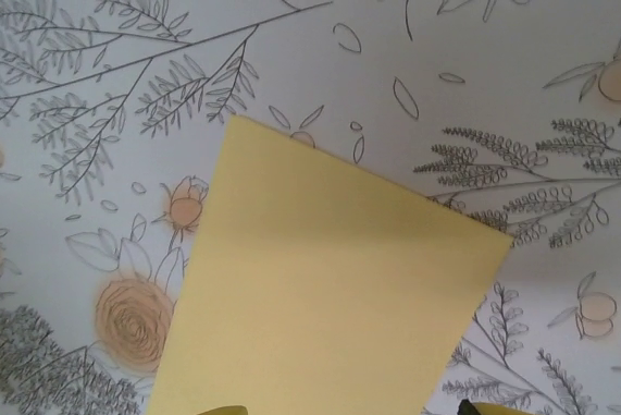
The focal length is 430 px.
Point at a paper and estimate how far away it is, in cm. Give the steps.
Pixel: (327, 328)
Edge pixels: (182, 290), (425, 401)
Apparent size = sqrt((425 - 182)**2 + (401 - 290)**2) = 267 px
Real size ~ 9.5 cm
Distance from the camera = focal length * real size / apparent size = 430 * 9.5 / 267 = 15.3 cm
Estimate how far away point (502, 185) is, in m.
0.120
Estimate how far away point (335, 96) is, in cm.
12.7
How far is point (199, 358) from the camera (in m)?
0.161
